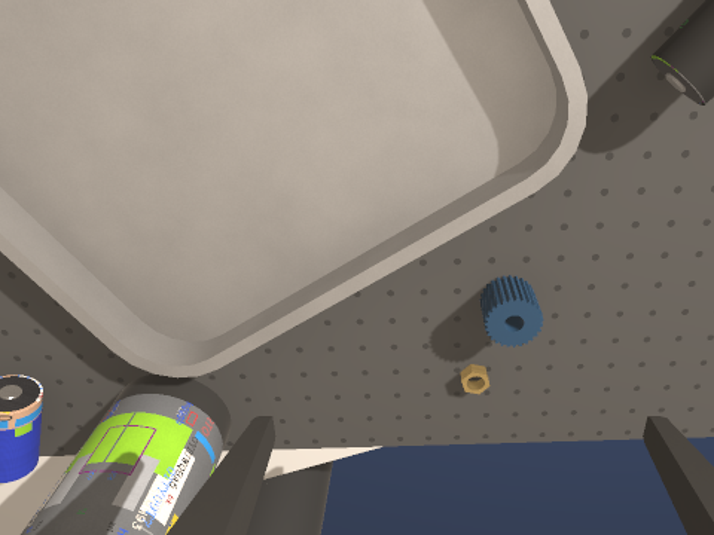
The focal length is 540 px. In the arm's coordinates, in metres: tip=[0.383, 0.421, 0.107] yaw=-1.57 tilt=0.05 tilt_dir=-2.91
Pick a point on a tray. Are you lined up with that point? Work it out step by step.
Tray: pixel (243, 150)
Going straight down, the gripper lands at: (441, 242)
Offset right in the image ≈ -0.080 m
Offset up in the image ≈ 0.042 m
Image right, in the arm's axes = (cos(yaw), sin(yaw)) = (cos(-1.57), sin(-1.57)) = (0.001, -1.000)
Image up, in the arm's axes = (-sin(yaw), cos(yaw)) = (1.000, 0.001)
Move = offset right × image right + offset up × image up = -0.080 × (0.001, -1.000) + 0.042 × (1.000, 0.001) = (0.042, 0.080) m
Goal = tip + move = (0.383, 0.421) + (0.042, 0.080) = (0.425, 0.501) m
Length of the move = √(0.042² + 0.080²) = 0.090 m
Lined up (within 0.02 m)? 0.090 ≥ 0.02, so no
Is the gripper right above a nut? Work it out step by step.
Nut: pixel (475, 385)
Going straight down, the gripper lands at: (441, 242)
Offset right in the image ≈ 0.018 m
Offset up in the image ≈ -0.079 m
Image right, in the arm's axes = (cos(yaw), sin(yaw)) = (cos(-1.57), sin(-1.57)) = (0.001, -1.000)
Image up, in the arm's axes = (-sin(yaw), cos(yaw)) = (1.000, 0.001)
Move = offset right × image right + offset up × image up = 0.018 × (0.001, -1.000) + (-0.079) × (1.000, 0.001) = (-0.079, -0.018) m
Goal = tip + move = (0.383, 0.421) + (-0.079, -0.018) = (0.304, 0.403) m
Length of the move = √((-0.079)² + (-0.018)²) = 0.081 m
Lined up (within 0.02 m)? 0.081 ≥ 0.02, so no
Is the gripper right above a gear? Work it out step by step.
Gear: pixel (506, 303)
Going straight down, the gripper lands at: (441, 242)
Offset right in the image ≈ 0.027 m
Offset up in the image ≈ -0.020 m
Image right, in the arm's axes = (cos(yaw), sin(yaw)) = (cos(-1.57), sin(-1.57)) = (0.001, -1.000)
Image up, in the arm's axes = (-sin(yaw), cos(yaw)) = (1.000, 0.001)
Move = offset right × image right + offset up × image up = 0.027 × (0.001, -1.000) + (-0.020) × (1.000, 0.001) = (-0.020, -0.027) m
Goal = tip + move = (0.383, 0.421) + (-0.020, -0.027) = (0.363, 0.394) m
Length of the move = √((-0.020)² + (-0.027)²) = 0.034 m
Lined up (within 0.02 m)? 0.034 ≥ 0.02, so no
